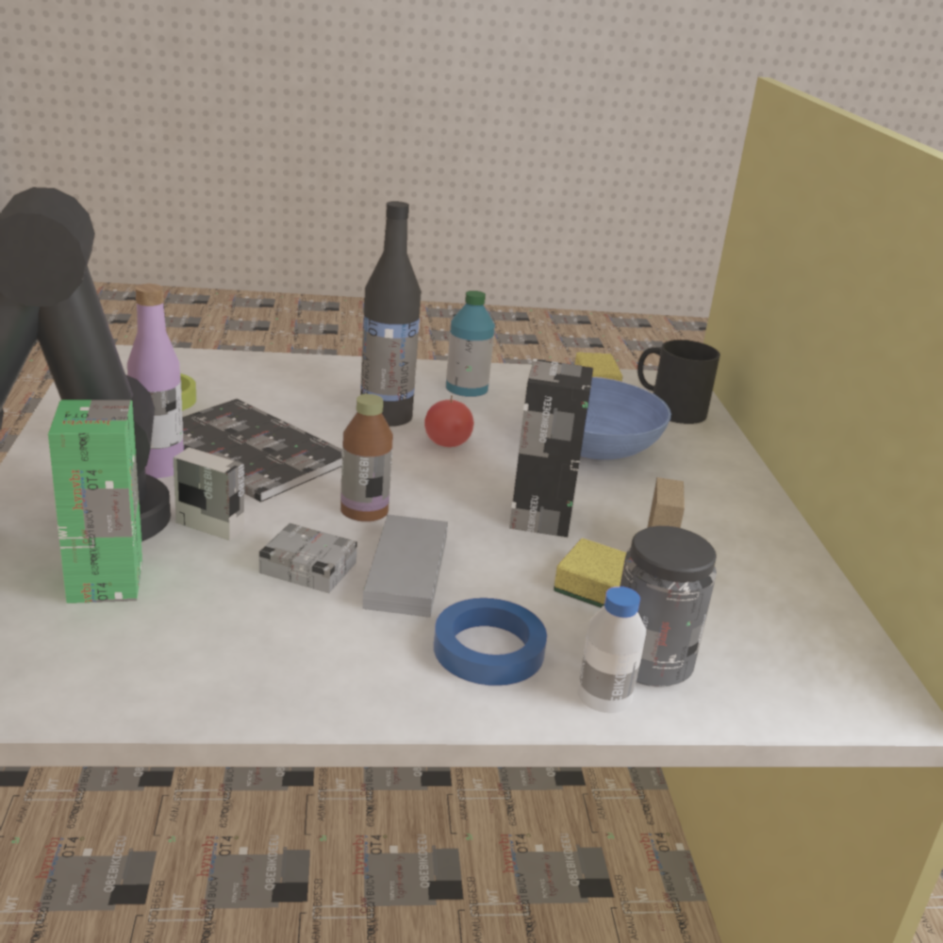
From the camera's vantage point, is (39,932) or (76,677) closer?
(76,677)

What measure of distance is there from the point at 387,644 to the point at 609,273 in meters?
3.170

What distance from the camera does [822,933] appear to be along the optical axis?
125.3 centimetres

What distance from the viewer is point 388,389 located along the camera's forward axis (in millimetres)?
1443

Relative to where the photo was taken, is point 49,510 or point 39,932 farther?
point 39,932

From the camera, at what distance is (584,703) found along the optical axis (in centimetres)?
98.6

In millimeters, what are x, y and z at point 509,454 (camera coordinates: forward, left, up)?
(1427, -52, 22)

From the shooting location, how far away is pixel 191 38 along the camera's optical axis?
3.508m

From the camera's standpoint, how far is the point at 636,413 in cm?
151.1

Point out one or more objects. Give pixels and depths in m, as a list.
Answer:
- box (550,447): 1.198 m

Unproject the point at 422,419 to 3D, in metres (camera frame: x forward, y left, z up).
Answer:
(1.502, 0.069, 0.074)

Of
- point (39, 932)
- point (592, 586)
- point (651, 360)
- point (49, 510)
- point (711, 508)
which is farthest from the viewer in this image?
point (651, 360)

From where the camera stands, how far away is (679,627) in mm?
979

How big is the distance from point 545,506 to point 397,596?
242 millimetres

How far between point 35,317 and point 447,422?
0.539 meters

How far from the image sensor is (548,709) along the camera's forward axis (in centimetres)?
97.5

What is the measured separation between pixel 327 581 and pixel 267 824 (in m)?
0.766

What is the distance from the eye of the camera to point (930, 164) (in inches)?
42.45
